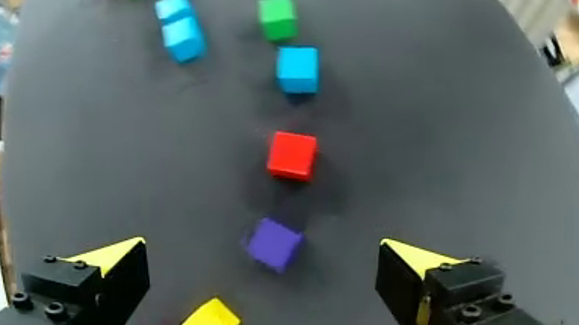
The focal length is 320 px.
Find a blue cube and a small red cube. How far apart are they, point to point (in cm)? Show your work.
Blue cube: at (298, 74), depth ≈ 26.0 cm
Small red cube: at (292, 150), depth ≈ 23.9 cm
Gap in the image plane ≈ 6.1 cm
Depth gap = 26.0 - 23.9 = 2.1 cm
Distance = √(gap in the image plane² + depth gap²) = √(6.1² + 2.1²) = 6.5 cm
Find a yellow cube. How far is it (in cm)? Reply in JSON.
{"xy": [213, 321], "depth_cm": 20.6}
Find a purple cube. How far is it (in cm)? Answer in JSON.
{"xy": [274, 242], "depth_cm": 21.7}
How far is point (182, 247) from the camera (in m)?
0.26
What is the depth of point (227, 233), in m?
0.26
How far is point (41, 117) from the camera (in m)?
0.36
